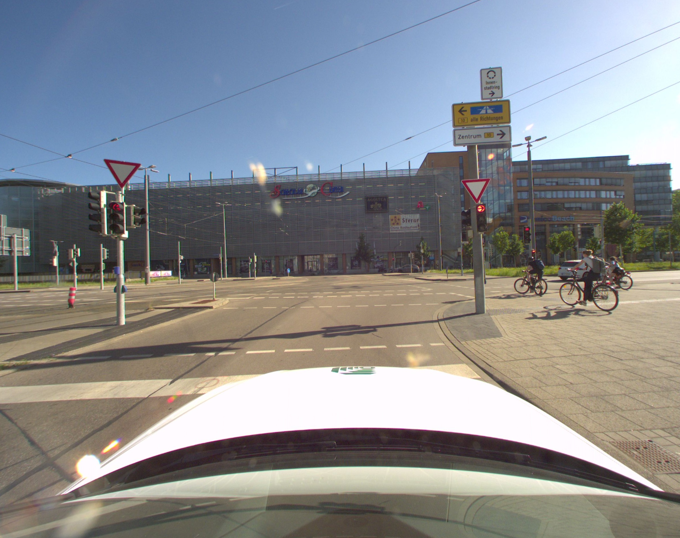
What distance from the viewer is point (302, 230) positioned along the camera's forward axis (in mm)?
63724

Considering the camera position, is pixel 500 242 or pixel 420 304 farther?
pixel 500 242

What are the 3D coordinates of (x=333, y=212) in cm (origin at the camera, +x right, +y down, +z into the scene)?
(-145, -1314, 6291)

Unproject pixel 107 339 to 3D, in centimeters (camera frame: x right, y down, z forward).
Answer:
(-495, 148, 597)

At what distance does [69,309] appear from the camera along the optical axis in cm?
1074

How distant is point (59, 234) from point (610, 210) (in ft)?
359

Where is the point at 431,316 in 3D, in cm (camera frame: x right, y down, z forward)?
(275, 139, 799)

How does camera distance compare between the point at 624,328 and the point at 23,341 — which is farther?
the point at 23,341

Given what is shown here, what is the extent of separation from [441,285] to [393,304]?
27.3ft

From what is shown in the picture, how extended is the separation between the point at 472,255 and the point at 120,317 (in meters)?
56.3

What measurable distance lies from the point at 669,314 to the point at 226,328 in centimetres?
1055

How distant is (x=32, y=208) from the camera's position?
69936mm

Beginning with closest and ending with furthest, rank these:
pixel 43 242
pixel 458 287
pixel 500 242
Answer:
pixel 458 287 → pixel 500 242 → pixel 43 242

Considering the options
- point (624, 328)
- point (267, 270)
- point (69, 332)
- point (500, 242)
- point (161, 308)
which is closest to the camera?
point (624, 328)

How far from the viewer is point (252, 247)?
6513 centimetres

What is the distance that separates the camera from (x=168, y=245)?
66.8 m

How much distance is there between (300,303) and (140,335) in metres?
5.51

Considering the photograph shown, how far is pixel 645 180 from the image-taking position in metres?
69.5

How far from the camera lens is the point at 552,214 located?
64367 millimetres

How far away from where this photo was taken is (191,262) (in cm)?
6677

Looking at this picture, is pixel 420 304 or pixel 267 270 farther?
pixel 267 270

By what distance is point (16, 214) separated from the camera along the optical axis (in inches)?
2726

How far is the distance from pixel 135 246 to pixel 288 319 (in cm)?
7712
